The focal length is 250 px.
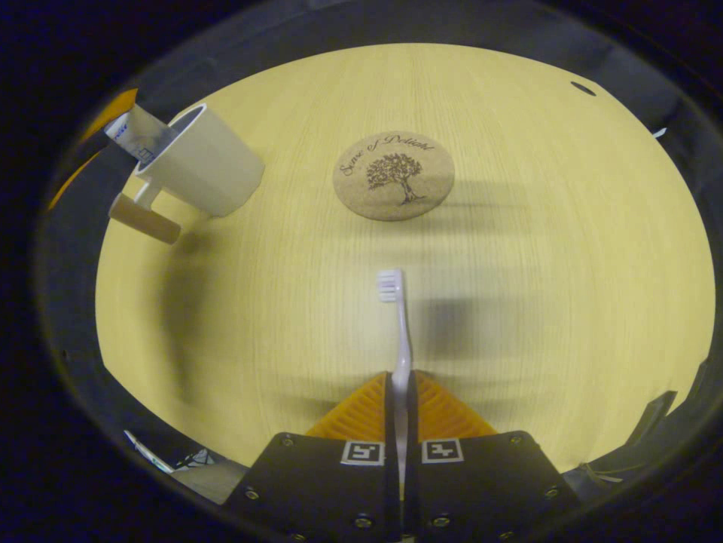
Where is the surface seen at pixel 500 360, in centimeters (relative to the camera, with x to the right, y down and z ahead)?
(8.2, 5.9, 12.2)

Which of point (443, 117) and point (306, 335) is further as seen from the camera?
point (443, 117)

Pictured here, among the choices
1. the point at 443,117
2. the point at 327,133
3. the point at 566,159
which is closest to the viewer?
the point at 566,159

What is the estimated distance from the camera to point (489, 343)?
127mm

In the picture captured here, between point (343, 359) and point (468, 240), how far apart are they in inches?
4.62

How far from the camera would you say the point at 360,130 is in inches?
8.24

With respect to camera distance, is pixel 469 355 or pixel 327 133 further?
pixel 327 133

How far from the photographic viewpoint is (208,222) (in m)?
0.224

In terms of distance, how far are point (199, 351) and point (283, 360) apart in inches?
4.03

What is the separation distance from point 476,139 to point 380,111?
0.361 feet

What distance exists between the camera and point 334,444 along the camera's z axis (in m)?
0.066

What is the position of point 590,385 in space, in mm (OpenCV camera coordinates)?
(152, 83, 95)

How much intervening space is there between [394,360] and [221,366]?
0.487 ft

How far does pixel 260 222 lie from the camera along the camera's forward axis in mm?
200

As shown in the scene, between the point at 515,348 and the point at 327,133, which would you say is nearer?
the point at 515,348

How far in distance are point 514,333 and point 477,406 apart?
0.056 metres

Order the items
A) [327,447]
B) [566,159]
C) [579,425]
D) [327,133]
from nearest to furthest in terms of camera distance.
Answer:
[327,447] → [579,425] → [566,159] → [327,133]

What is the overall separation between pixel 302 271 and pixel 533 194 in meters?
0.182

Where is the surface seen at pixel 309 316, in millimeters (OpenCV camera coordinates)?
(-35, 33, 162)

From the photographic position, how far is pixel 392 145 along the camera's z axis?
0.191m

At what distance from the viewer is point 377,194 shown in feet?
0.577

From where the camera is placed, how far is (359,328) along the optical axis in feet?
0.496

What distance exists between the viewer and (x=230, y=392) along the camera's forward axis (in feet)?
0.540
